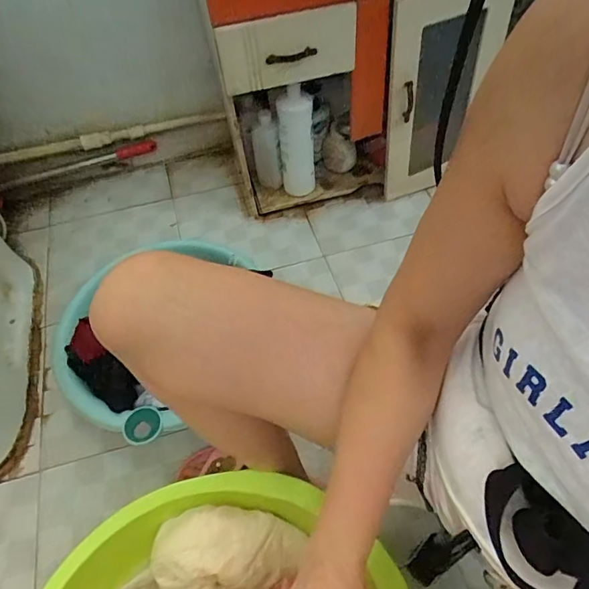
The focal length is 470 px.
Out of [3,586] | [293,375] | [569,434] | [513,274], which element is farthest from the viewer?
[3,586]

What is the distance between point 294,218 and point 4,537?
776 mm

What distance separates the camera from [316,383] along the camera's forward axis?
44.9 centimetres

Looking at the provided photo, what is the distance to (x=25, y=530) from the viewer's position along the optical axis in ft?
2.40

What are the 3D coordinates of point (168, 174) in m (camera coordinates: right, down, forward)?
(-0.296, -0.282, 1.107)

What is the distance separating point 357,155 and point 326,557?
33.63 inches

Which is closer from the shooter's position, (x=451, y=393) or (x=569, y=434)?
(x=569, y=434)

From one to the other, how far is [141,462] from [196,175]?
650mm

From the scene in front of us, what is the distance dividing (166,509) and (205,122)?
849 mm

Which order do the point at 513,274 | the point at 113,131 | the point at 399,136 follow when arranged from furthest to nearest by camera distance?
the point at 113,131
the point at 399,136
the point at 513,274

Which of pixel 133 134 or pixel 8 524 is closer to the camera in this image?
pixel 8 524

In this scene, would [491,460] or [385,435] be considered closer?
[491,460]

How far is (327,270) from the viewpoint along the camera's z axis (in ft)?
3.28

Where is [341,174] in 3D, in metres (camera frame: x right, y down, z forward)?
(0.107, -0.276, 1.084)

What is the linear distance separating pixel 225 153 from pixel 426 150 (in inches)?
18.89

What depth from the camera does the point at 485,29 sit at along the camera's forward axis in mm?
788

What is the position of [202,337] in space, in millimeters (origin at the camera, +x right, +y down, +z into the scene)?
(-82, 38, 423)

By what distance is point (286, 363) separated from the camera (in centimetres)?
44.7

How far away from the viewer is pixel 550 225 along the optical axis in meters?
0.23

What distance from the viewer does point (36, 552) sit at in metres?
0.72

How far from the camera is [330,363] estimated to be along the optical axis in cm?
45.5

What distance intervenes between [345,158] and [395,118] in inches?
8.08

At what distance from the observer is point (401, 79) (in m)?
0.82
